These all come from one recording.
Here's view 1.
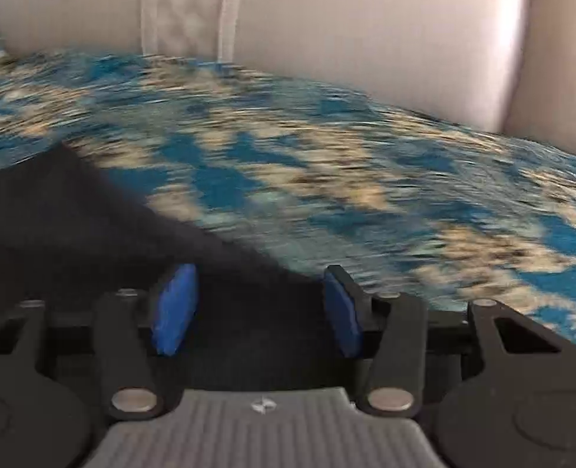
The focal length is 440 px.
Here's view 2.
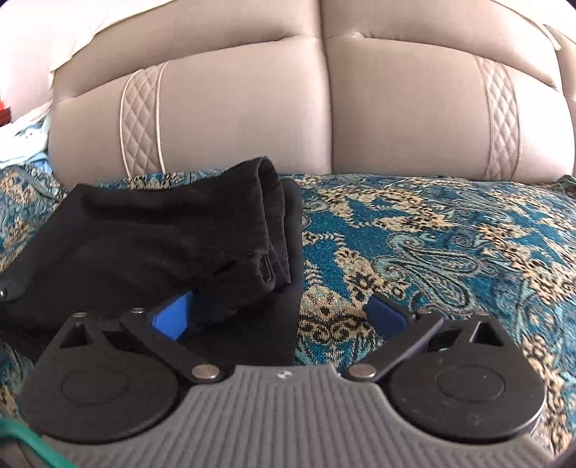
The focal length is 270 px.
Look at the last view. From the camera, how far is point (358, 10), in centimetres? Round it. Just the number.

36

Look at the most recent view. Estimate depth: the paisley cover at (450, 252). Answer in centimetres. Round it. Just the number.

19

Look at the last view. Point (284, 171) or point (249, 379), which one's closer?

point (249, 379)

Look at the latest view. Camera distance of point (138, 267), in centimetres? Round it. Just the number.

16

